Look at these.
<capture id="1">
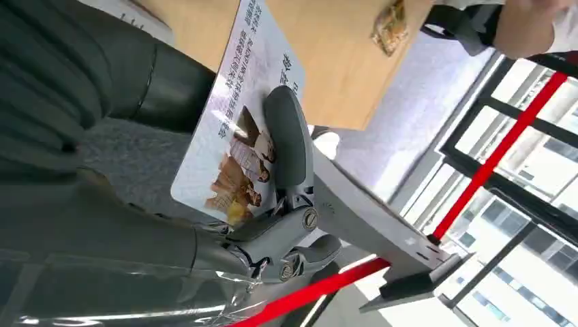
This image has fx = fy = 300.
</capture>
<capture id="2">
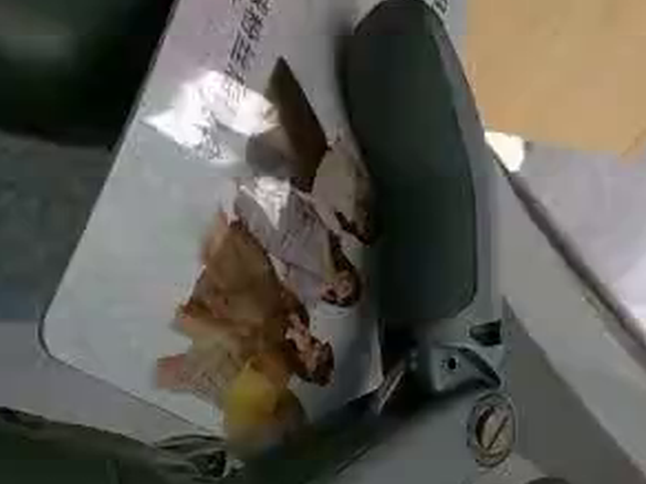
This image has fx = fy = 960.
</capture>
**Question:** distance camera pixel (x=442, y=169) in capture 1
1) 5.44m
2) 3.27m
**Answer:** 2) 3.27m

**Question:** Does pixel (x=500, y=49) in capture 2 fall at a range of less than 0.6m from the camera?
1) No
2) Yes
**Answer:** 2) Yes

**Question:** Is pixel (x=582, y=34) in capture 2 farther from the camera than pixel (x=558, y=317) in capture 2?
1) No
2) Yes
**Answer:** 1) No

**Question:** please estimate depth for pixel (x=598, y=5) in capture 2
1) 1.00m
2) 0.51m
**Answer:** 2) 0.51m

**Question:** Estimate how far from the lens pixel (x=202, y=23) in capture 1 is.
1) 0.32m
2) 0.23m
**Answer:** 1) 0.32m

